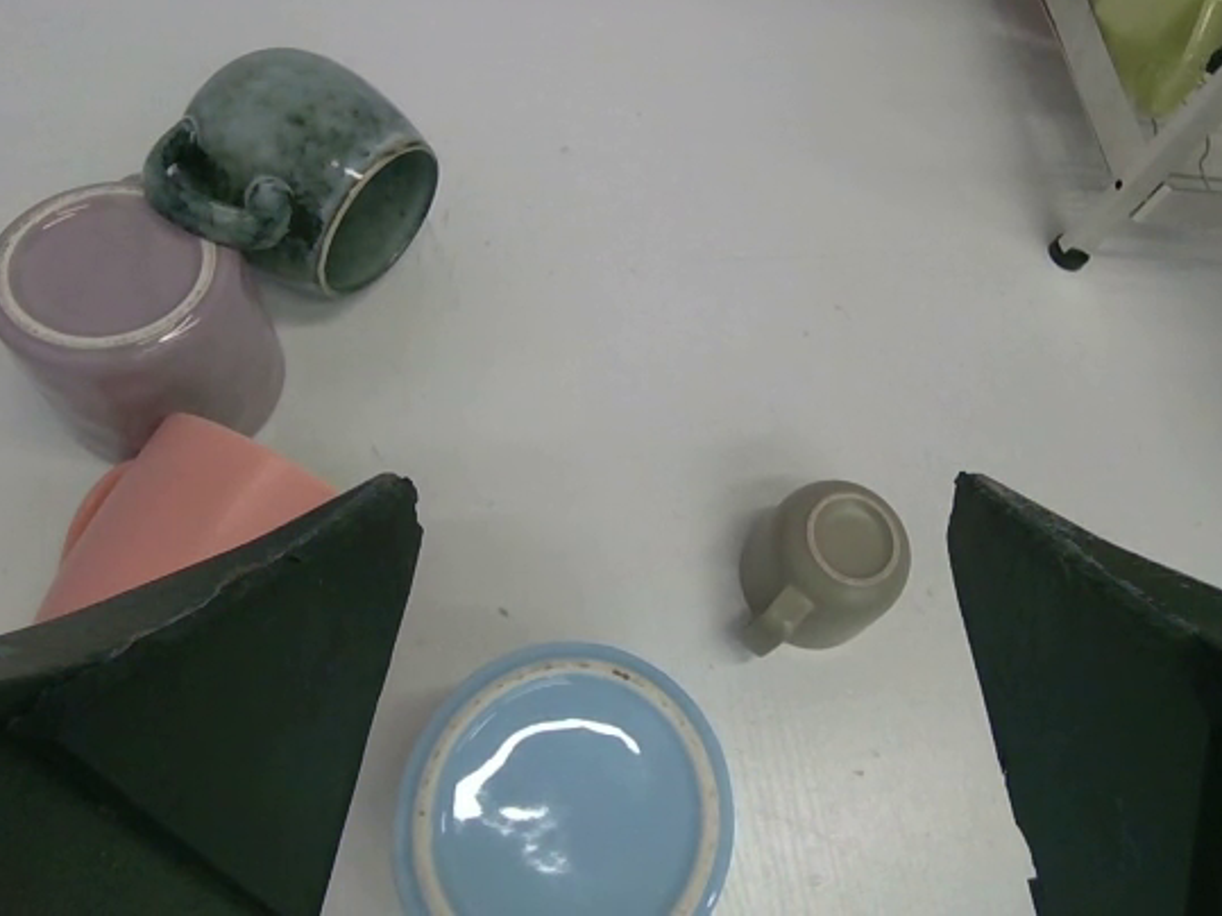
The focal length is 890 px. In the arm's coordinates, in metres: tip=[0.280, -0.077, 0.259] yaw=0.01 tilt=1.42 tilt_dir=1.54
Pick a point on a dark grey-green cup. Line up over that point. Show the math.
Dark grey-green cup: pixel (302, 168)
Going straight down, the gripper lands at: (579, 685)
Error right in the image ≈ -0.123 m
Error up in the image ≈ 0.187 m
Image right, in the arm's axes = (cos(yaw), sin(yaw)) = (cos(0.01), sin(0.01)) = (1.000, 0.010)
Image up, in the arm's axes = (-sin(yaw), cos(yaw)) = (-0.010, 1.000)
Move = error right × image right + error up × image up = -0.123 × (1.000, 0.010) + 0.187 × (-0.010, 1.000) = (-0.125, 0.186) m
Target = tip + move = (0.280, -0.077) + (-0.125, 0.186) = (0.155, 0.109) m
Length of the move = √((-0.125)² + 0.186²) = 0.224 m
Lined up before moving (within 0.02 m)? 0.224 ≥ 0.02, so no
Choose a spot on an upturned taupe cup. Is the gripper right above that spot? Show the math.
Upturned taupe cup: pixel (826, 558)
Going straight down, the gripper lands at: (579, 685)
Error right in the image ≈ 0.098 m
Error up in the image ≈ 0.061 m
Image right, in the arm's axes = (cos(yaw), sin(yaw)) = (cos(0.01), sin(0.01)) = (1.000, 0.010)
Image up, in the arm's axes = (-sin(yaw), cos(yaw)) = (-0.010, 1.000)
Move = error right × image right + error up × image up = 0.098 × (1.000, 0.010) + 0.061 × (-0.010, 1.000) = (0.097, 0.062) m
Target = tip + move = (0.280, -0.077) + (0.097, 0.062) = (0.377, -0.015) m
Length of the move = √(0.097² + 0.062²) = 0.115 m
Lined up (within 0.02 m)? 0.115 ≥ 0.02, so no
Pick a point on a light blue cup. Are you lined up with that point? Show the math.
Light blue cup: pixel (565, 783)
Going straight down, the gripper lands at: (579, 685)
Error right in the image ≈ -0.002 m
Error up in the image ≈ -0.029 m
Image right, in the arm's axes = (cos(yaw), sin(yaw)) = (cos(0.01), sin(0.01)) = (1.000, 0.010)
Image up, in the arm's axes = (-sin(yaw), cos(yaw)) = (-0.010, 1.000)
Move = error right × image right + error up × image up = -0.002 × (1.000, 0.010) + (-0.029) × (-0.010, 1.000) = (-0.002, -0.029) m
Target = tip + move = (0.280, -0.077) + (-0.002, -0.029) = (0.278, -0.106) m
Length of the move = √((-0.002)² + (-0.029)²) = 0.029 m
Lined up (within 0.02 m)? 0.029 ≥ 0.02, so no
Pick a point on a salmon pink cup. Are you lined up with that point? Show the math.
Salmon pink cup: pixel (175, 511)
Going straight down, the gripper lands at: (579, 685)
Error right in the image ≈ -0.134 m
Error up in the image ≈ 0.047 m
Image right, in the arm's axes = (cos(yaw), sin(yaw)) = (cos(0.01), sin(0.01)) = (1.000, 0.010)
Image up, in the arm's axes = (-sin(yaw), cos(yaw)) = (-0.010, 1.000)
Move = error right × image right + error up × image up = -0.134 × (1.000, 0.010) + 0.047 × (-0.010, 1.000) = (-0.134, 0.046) m
Target = tip + move = (0.280, -0.077) + (-0.134, 0.046) = (0.146, -0.031) m
Length of the move = √((-0.134)² + 0.046²) = 0.142 m
Lined up (within 0.02 m)? 0.142 ≥ 0.02, so no
